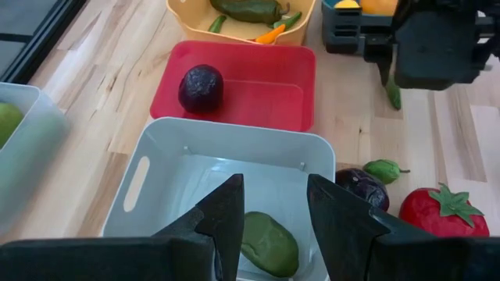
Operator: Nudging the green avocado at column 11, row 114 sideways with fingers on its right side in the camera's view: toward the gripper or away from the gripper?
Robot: away from the gripper
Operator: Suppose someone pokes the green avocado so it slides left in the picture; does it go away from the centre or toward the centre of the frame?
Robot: away from the centre
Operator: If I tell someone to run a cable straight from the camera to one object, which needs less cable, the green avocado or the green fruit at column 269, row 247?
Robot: the green fruit
